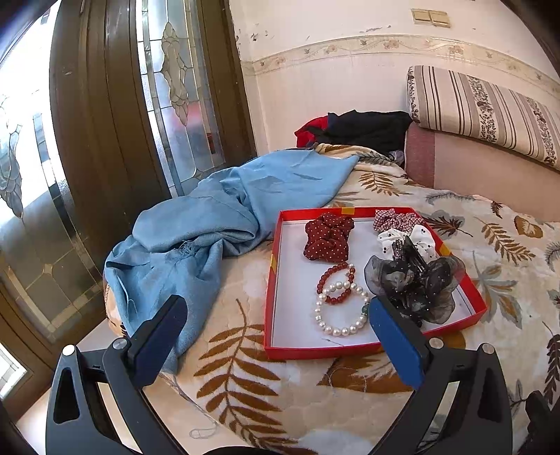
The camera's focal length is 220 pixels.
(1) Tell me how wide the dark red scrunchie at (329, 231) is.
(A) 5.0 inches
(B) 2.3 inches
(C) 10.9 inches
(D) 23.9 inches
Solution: B
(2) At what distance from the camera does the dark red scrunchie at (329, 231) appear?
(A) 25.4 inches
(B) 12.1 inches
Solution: B
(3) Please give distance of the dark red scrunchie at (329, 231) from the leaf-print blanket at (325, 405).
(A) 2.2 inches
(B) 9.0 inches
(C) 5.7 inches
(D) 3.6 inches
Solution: B
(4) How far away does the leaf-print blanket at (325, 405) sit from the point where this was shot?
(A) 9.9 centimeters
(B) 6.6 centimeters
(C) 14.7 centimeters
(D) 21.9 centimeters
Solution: C
